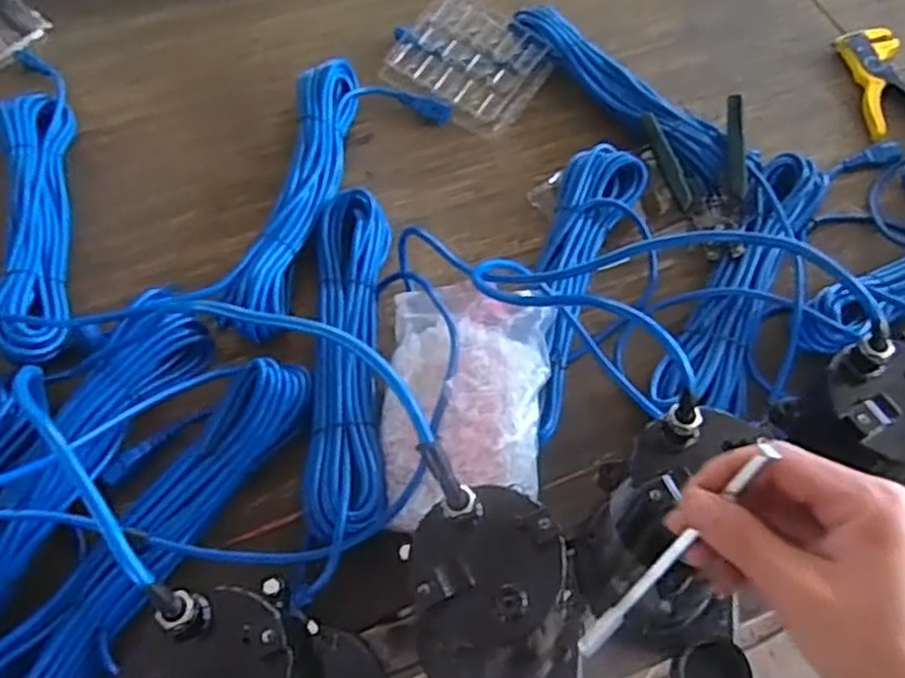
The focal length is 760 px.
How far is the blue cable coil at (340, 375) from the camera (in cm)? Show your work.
Edge pixels: (351, 189), (342, 539)
Physical size ≈ 31.6 cm
Size in pixels = √((351 - 342)² + (539 - 189)²) = 350 px
Depth = focal length · physical size / size in pixels = 760 · 31.6 / 350 = 68.6 cm
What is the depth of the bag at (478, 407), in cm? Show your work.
Edge pixels: (437, 288), (414, 529)
Physical size ≈ 20.4 cm
Size in pixels = √((437 - 414)² + (529 - 288)²) = 242 px
Depth = focal length · physical size / size in pixels = 760 · 20.4 / 242 = 64.1 cm
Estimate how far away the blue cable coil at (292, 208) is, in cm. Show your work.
Edge pixels: (346, 60), (245, 309)
Physical size ≈ 27.9 cm
Size in pixels = √((346 - 245)² + (309 - 60)²) = 269 px
Depth = focal length · physical size / size in pixels = 760 · 27.9 / 269 = 78.8 cm
